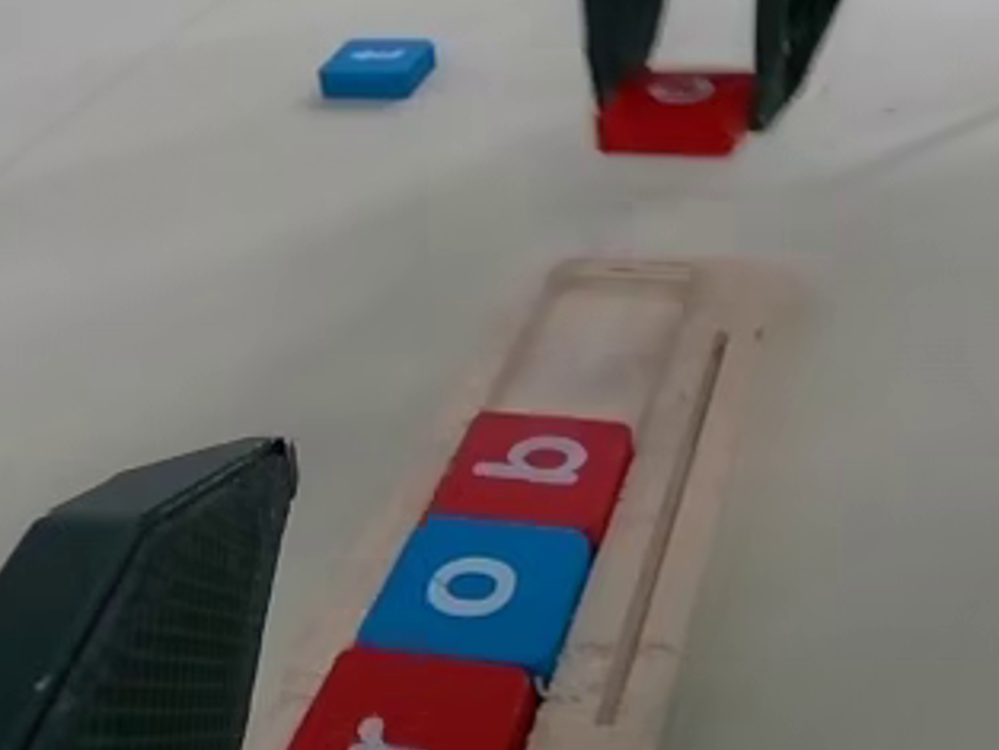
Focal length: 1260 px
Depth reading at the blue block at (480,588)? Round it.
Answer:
20 cm
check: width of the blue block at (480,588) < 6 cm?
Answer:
yes
